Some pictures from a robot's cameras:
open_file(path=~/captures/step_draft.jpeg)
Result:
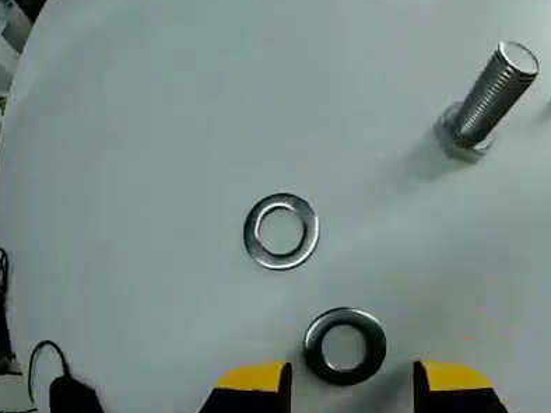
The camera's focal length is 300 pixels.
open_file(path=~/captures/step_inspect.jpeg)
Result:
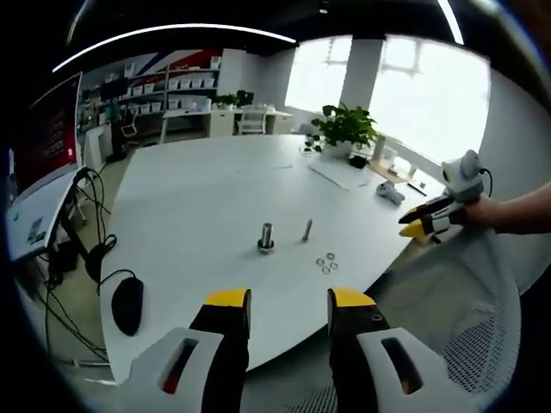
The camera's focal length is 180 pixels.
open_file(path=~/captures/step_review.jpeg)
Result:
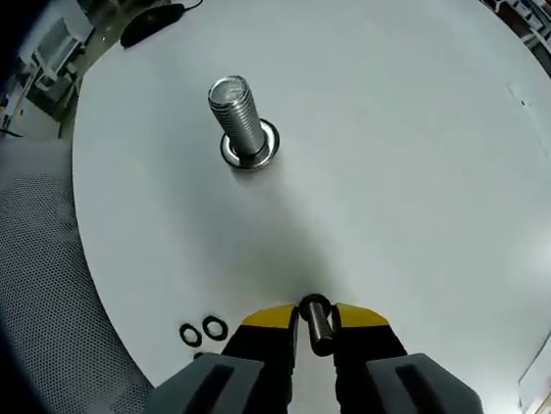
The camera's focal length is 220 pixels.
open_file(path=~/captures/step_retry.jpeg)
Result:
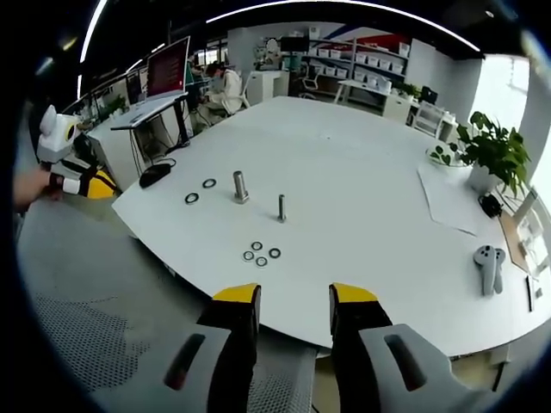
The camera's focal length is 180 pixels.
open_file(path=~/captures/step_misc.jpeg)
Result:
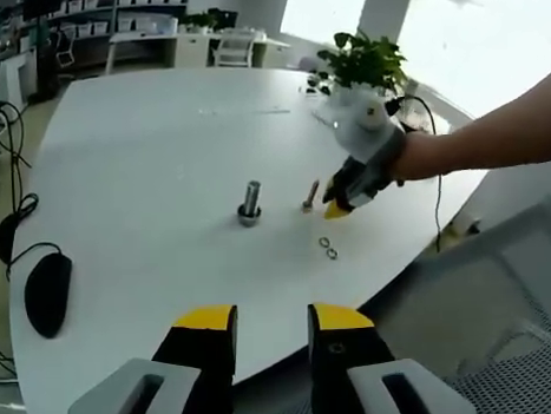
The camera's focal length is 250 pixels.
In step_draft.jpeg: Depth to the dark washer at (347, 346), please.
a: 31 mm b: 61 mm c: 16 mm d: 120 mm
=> d: 120 mm
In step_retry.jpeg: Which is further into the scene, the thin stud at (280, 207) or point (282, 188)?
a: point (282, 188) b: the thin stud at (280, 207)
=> a: point (282, 188)
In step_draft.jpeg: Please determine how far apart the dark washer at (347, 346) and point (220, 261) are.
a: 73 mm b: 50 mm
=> a: 73 mm
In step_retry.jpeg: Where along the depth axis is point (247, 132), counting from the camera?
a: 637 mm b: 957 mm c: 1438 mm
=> a: 637 mm
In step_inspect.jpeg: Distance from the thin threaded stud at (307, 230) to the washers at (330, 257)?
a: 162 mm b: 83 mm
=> b: 83 mm
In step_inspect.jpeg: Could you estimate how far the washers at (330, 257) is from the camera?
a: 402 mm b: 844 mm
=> a: 402 mm
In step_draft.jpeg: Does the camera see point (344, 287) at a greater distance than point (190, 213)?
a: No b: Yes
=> a: No
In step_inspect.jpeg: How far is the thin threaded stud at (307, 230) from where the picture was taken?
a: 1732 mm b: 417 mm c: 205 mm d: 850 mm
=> b: 417 mm
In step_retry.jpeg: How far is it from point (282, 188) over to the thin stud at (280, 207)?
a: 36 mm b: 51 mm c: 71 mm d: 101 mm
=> d: 101 mm
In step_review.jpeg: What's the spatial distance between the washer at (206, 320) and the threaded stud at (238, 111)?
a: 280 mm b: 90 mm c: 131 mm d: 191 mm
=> c: 131 mm
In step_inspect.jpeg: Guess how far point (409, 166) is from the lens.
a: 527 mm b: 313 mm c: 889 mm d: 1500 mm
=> d: 1500 mm
